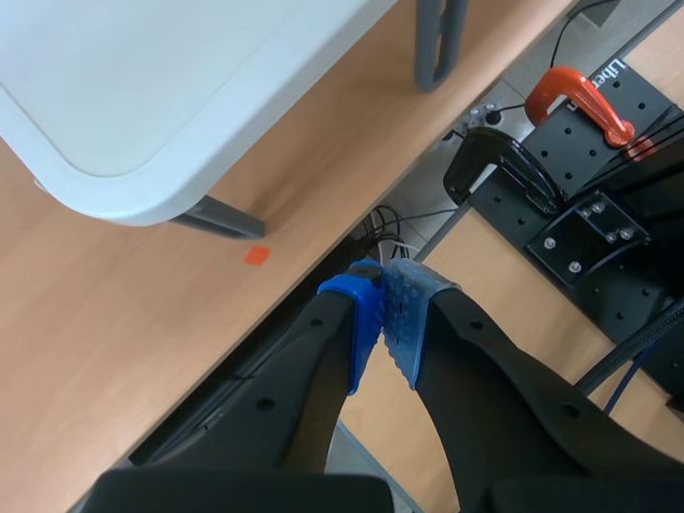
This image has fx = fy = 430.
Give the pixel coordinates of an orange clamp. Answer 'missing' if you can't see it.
x=579, y=95
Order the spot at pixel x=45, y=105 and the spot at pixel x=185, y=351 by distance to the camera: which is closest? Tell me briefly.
The spot at pixel x=45, y=105.
